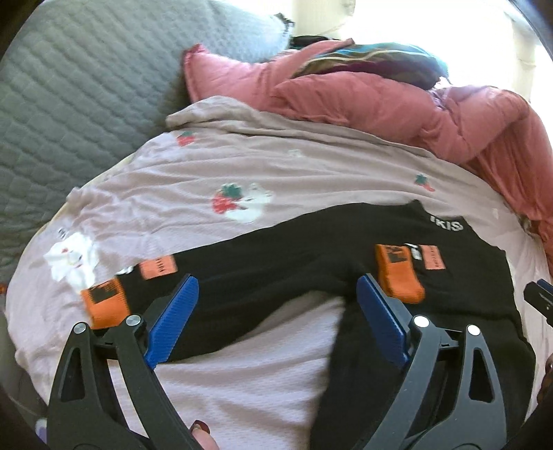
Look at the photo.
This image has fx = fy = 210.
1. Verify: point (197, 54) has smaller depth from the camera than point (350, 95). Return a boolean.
false
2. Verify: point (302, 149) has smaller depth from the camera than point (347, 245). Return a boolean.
false
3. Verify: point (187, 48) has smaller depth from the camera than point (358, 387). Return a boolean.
false
